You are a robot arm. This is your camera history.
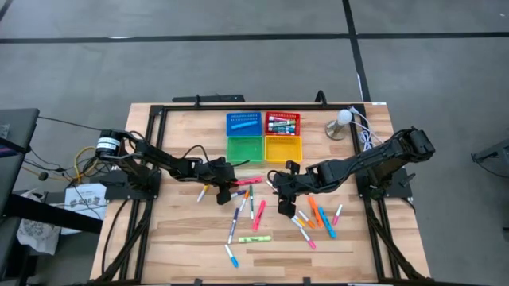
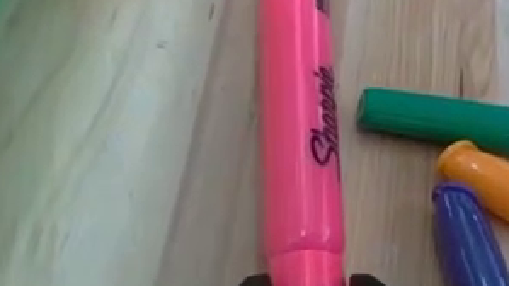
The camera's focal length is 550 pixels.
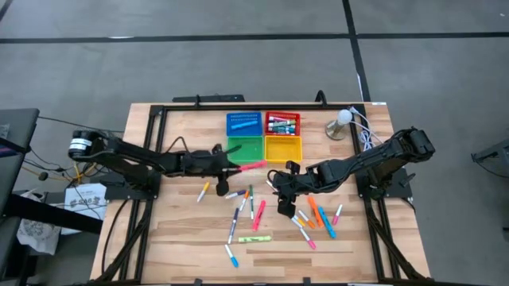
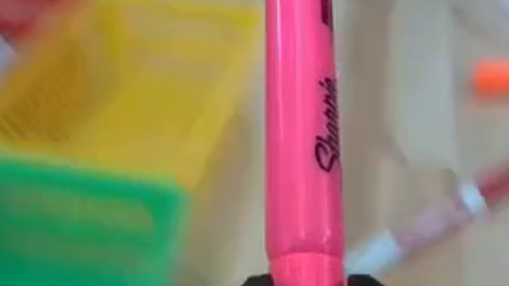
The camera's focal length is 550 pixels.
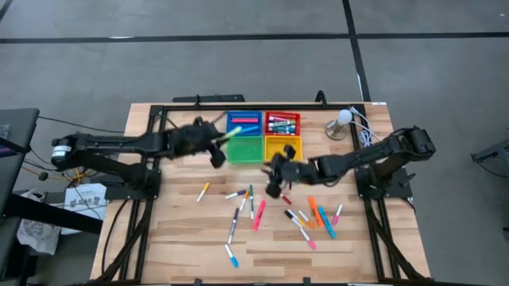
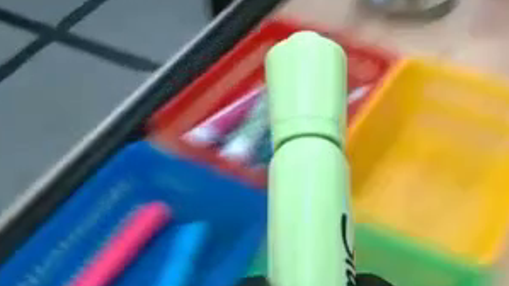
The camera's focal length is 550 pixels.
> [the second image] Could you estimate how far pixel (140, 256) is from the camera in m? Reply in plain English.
Measured from the camera, pixel (140, 256) is 0.119 m away.
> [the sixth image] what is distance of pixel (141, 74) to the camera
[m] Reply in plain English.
Pixel (141, 74) lies at roughly 1.947 m from the camera.
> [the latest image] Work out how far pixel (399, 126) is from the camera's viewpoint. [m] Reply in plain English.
In camera coordinates, pixel (399, 126) has a depth of 0.424 m.
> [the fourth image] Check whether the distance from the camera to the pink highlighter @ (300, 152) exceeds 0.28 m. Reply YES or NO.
NO
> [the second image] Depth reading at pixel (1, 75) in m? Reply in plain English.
Pixel (1, 75) is at a depth of 0.140 m.
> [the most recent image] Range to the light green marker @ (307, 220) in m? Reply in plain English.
The light green marker @ (307, 220) lies at roughly 0.096 m from the camera.
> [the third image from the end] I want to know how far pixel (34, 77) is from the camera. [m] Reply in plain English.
The distance between the lens and pixel (34, 77) is 0.298 m.
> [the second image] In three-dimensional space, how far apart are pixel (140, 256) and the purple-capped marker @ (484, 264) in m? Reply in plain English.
The actual distance between pixel (140, 256) and the purple-capped marker @ (484, 264) is close to 0.074 m.
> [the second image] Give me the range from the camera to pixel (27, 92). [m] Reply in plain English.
As far as I can tell, pixel (27, 92) is 0.138 m from the camera.
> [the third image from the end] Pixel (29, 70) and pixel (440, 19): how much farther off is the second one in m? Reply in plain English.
Seen from the camera, pixel (440, 19) lies further off than pixel (29, 70) by about 0.155 m.
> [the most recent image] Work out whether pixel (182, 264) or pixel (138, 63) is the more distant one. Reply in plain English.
Comparing pixel (138, 63) and pixel (182, 264), the more distant object is pixel (138, 63).
